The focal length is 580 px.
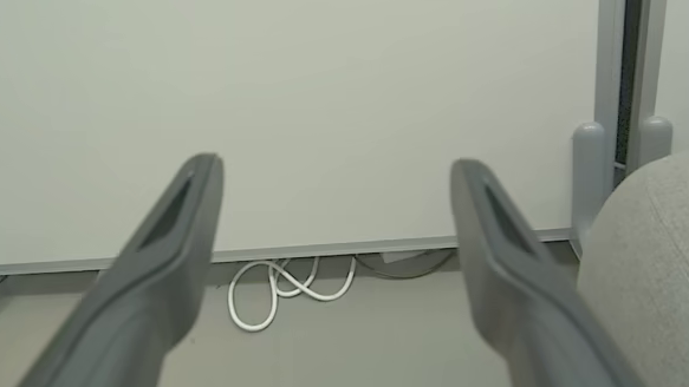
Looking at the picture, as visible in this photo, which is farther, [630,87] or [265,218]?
[265,218]

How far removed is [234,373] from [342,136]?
0.353 metres

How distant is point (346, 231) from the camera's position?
0.870m

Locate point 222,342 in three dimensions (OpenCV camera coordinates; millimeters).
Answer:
(-177, 215, 854)

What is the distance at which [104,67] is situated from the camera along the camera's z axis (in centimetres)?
76.6

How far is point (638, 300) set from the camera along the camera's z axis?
392mm

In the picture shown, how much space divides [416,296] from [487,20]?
417 millimetres

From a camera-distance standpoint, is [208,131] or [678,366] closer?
[678,366]

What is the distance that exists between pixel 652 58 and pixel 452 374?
46.7 centimetres

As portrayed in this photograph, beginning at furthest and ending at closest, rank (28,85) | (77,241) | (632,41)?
(77,241) > (28,85) > (632,41)

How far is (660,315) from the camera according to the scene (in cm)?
36.5

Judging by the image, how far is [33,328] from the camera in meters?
0.942

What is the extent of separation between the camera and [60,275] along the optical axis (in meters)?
1.067

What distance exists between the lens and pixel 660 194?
43.6 cm

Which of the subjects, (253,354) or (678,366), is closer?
(678,366)

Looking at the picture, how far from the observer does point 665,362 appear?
0.347 meters

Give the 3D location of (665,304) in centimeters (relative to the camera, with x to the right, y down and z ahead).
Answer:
(19.9, 6.9, 36.4)

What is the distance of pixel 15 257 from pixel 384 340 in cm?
62.1

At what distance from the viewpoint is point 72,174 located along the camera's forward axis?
2.820 feet

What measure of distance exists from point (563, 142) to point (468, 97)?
0.143 meters

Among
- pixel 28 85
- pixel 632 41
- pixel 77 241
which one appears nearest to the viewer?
pixel 632 41

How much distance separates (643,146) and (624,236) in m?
0.375

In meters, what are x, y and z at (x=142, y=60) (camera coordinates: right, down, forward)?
(-0.270, -0.177, 0.755)
